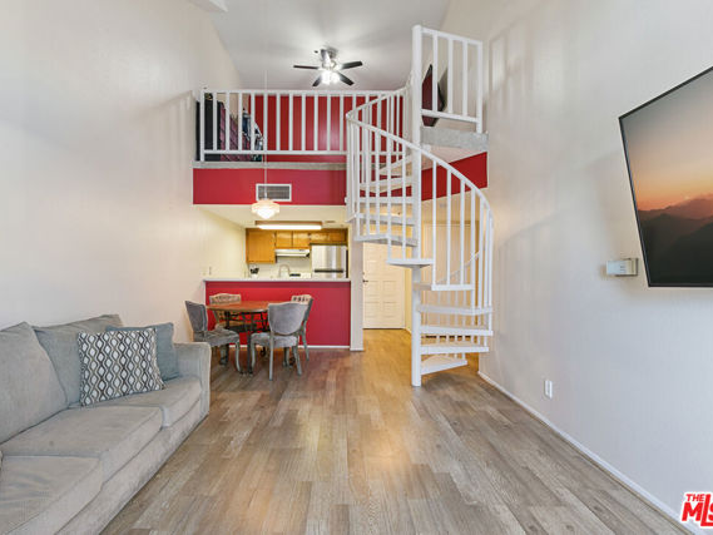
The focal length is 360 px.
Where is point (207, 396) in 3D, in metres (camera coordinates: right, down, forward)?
(-1.25, 1.08, 2.98)

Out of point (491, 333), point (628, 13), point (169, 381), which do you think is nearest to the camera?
point (628, 13)

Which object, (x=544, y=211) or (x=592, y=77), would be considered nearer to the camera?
(x=592, y=77)

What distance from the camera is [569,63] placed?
2.71m

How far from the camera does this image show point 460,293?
5.28 metres

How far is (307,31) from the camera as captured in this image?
5812 millimetres

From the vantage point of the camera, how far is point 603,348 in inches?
93.6

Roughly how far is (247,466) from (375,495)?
83cm

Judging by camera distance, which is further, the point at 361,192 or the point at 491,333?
the point at 361,192

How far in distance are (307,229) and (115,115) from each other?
16.0 ft

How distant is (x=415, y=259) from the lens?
145 inches

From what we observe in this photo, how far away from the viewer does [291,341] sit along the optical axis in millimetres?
4167

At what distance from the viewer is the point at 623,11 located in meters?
2.22

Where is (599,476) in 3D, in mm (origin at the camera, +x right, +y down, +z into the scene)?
(1454, 1257, 2251)

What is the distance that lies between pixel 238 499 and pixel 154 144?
346 centimetres

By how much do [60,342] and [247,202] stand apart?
9.96 ft

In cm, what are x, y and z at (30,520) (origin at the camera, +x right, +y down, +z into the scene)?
(-110, 85, 117)

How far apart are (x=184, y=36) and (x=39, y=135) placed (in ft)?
9.86

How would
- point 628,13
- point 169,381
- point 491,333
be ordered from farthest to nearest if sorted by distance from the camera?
point 491,333 → point 169,381 → point 628,13

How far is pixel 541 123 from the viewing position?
3.05 m

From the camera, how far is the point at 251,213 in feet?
18.0

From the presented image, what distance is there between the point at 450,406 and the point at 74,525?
9.22 feet

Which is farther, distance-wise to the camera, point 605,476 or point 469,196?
point 469,196
